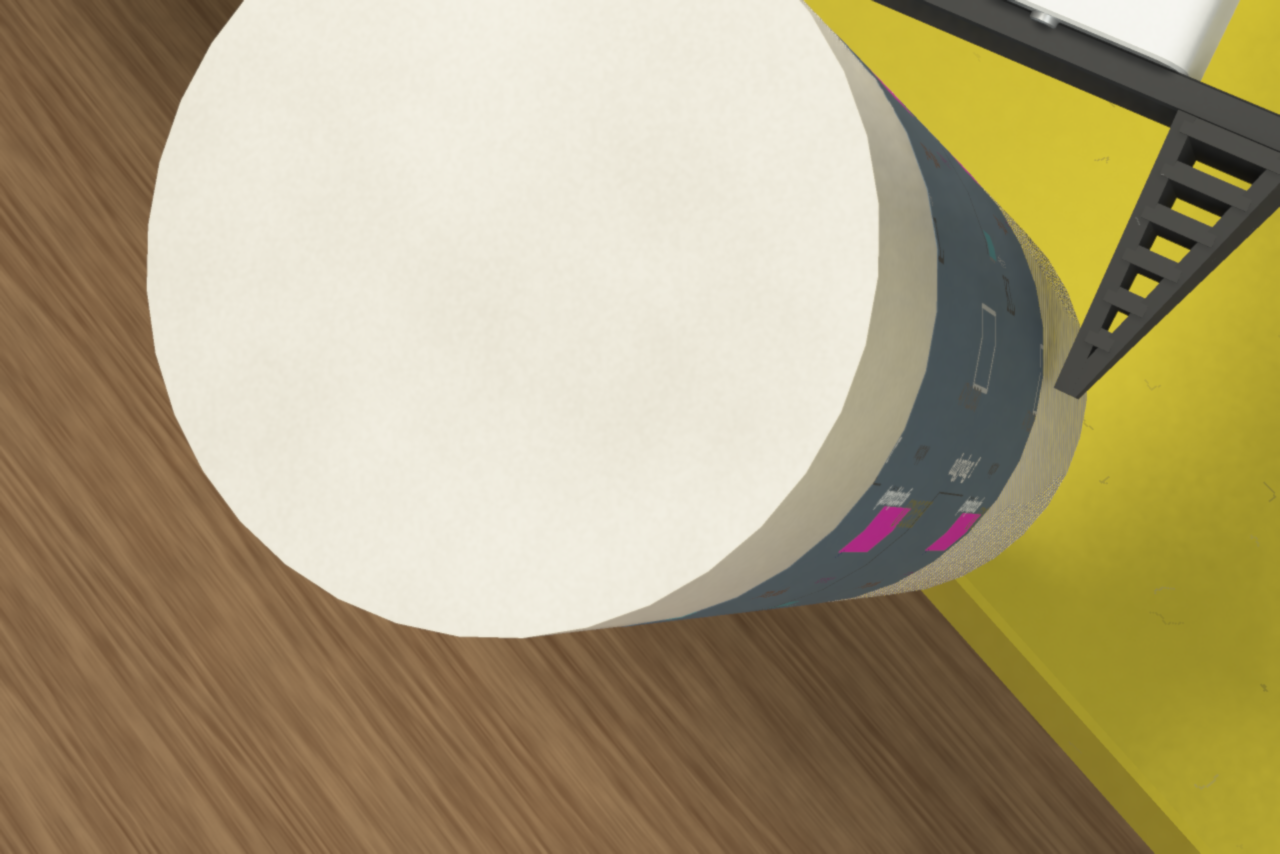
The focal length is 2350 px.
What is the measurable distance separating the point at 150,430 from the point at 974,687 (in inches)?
21.87

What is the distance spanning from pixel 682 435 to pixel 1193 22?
6.56 inches

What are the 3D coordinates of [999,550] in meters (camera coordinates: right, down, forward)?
(0.072, 0.025, 0.474)

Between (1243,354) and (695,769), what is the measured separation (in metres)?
0.824

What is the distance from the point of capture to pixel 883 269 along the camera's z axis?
25.7 centimetres

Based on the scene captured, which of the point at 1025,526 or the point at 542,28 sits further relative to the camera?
the point at 1025,526

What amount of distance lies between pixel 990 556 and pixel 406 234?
22.9 centimetres

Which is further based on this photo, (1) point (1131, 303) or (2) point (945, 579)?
(2) point (945, 579)

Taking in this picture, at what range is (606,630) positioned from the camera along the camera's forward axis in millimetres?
1477

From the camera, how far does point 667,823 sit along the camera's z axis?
1.424 meters

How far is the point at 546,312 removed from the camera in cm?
26.4

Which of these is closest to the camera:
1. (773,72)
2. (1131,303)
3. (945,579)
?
(773,72)

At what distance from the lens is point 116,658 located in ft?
4.804

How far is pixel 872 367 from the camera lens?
26.2 centimetres

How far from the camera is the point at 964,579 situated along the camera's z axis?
2.063ft

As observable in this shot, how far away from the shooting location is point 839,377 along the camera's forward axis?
0.255 m

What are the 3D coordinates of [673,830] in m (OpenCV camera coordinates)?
(0.020, 0.244, 1.422)

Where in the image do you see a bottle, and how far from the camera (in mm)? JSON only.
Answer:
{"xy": [595, 314], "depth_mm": 263}
